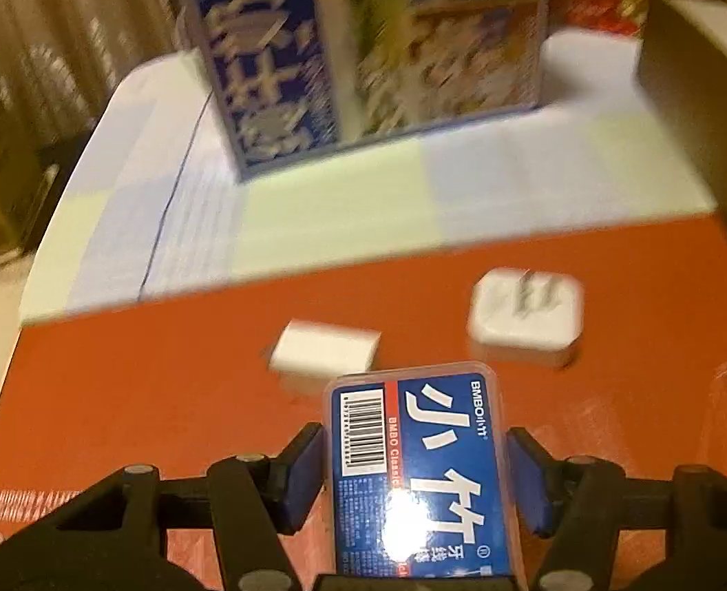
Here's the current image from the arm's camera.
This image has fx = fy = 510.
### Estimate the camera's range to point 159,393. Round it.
Looks like 30 centimeters.

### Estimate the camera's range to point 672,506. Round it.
Looks like 7 centimeters.

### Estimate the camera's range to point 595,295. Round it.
Looks like 30 centimeters.

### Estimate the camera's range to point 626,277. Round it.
Looks like 31 centimeters.

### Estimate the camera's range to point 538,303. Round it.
Looks like 27 centimeters.

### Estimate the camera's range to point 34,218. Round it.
Looks like 104 centimeters.

